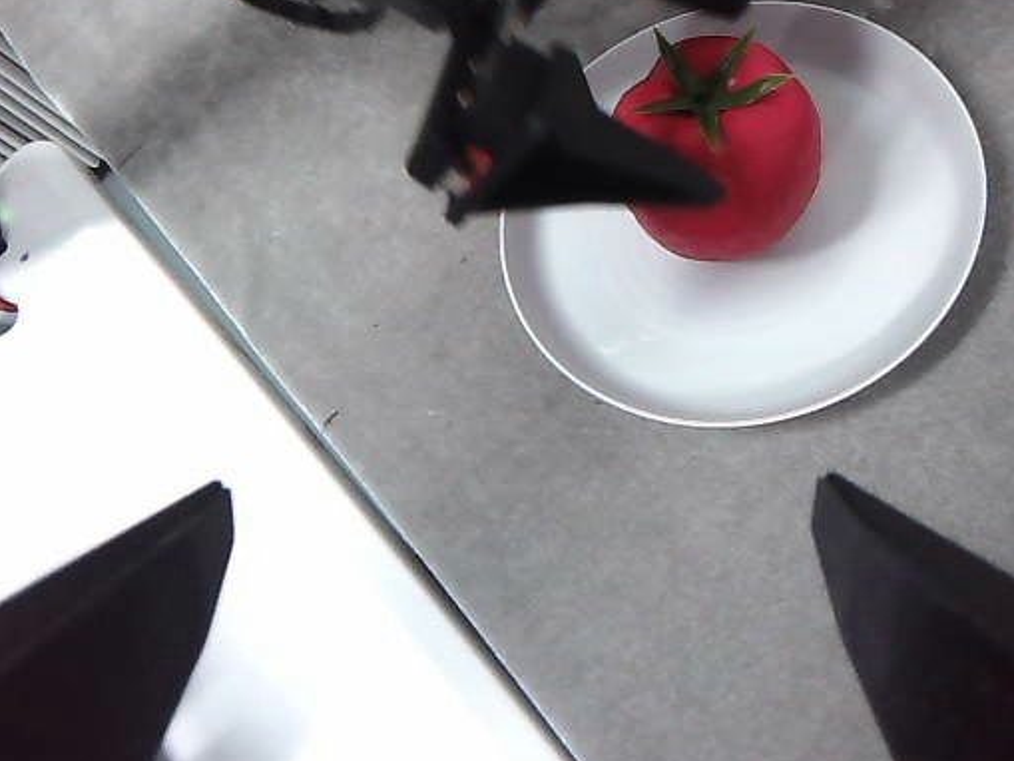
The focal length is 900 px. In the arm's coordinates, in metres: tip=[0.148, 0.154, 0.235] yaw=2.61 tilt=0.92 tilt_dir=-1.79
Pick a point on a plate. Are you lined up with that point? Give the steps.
Plate: pixel (767, 337)
Where the gripper would land if lowered vertically: (763, 664)
Error right in the image ≈ 0.016 m
Error up in the image ≈ 0.114 m
Image right, in the arm's axes = (cos(yaw), sin(yaw)) = (cos(2.61), sin(2.61)) = (-0.862, 0.507)
Image up, in the arm's axes = (-sin(yaw), cos(yaw)) = (-0.507, -0.862)
Move = error right × image right + error up × image up = 0.016 × (-0.862, 0.507) + 0.114 × (-0.507, -0.862) = (-0.072, -0.090) m
Goal = tip + move = (0.148, 0.154) + (-0.072, -0.090) = (0.076, 0.064) m
Length of the move = √((-0.072)² + (-0.090)²) = 0.115 m
Lined up (within 0.02 m)? 0.115 ≥ 0.02, so no
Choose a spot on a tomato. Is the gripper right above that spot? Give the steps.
Tomato: pixel (722, 102)
Where the gripper would land if lowered vertically: (763, 664)
Error right in the image ≈ 0.016 m (as if seen from straight overhead; perspective puts the point's pixel left of the landing spot)
Error up in the image ≈ 0.173 m
Image right, in the arm's axes = (cos(yaw), sin(yaw)) = (cos(2.61), sin(2.61)) = (-0.862, 0.507)
Image up, in the arm's axes = (-sin(yaw), cos(yaw)) = (-0.507, -0.862)
Move = error right × image right + error up × image up = 0.016 × (-0.862, 0.507) + 0.173 × (-0.507, -0.862) = (-0.102, -0.141) m
Goal = tip + move = (0.148, 0.154) + (-0.102, -0.141) = (0.046, 0.013) m
Length of the move = √((-0.102)² + (-0.141)²) = 0.174 m
Lined up (within 0.02 m)? 0.174 ≥ 0.02, so no
